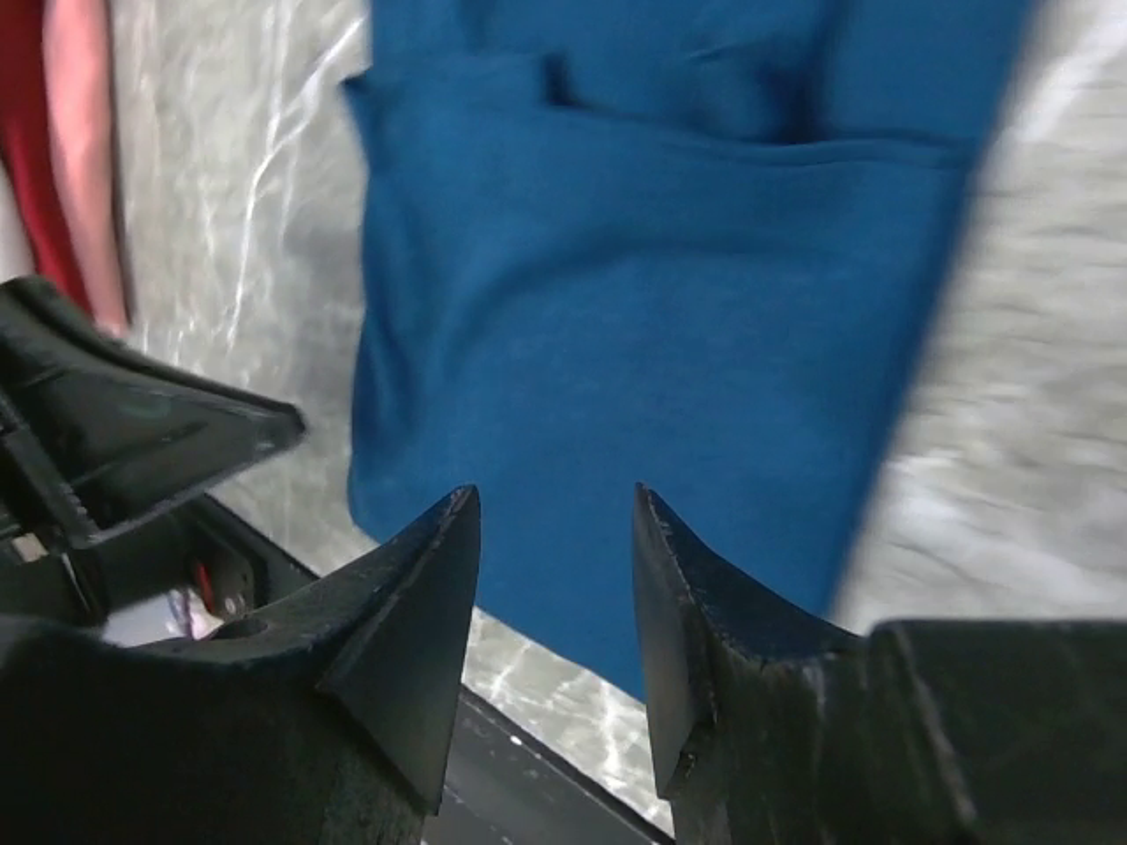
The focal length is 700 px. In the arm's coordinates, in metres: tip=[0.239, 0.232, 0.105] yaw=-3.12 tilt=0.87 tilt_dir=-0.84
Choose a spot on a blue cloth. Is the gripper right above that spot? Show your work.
Blue cloth: pixel (662, 220)
Going straight down, the gripper lands at: (723, 427)
Error right in the image ≈ -0.021 m
Error up in the image ≈ 0.060 m
Image right, in the arm's axes = (cos(yaw), sin(yaw)) = (cos(-3.12), sin(-3.12)) = (-1.000, -0.022)
Image up, in the arm's axes = (-sin(yaw), cos(yaw)) = (0.022, -1.000)
Move = error right × image right + error up × image up = -0.021 × (-1.000, -0.022) + 0.060 × (0.022, -1.000) = (0.022, -0.060) m
New position = tip + move = (0.239, 0.232) + (0.022, -0.060) = (0.261, 0.172) m
Length of the move = √(0.022² + (-0.060)²) = 0.064 m
Lined up (within 0.02 m)? 0.064 ≥ 0.02, so no
